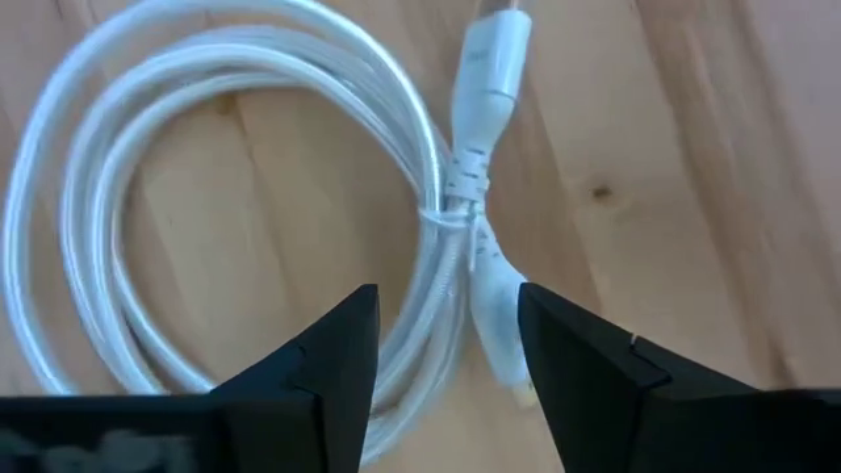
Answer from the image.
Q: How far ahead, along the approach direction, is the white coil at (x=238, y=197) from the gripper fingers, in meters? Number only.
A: 0.042
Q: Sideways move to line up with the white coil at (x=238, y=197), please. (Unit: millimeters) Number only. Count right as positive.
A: -71
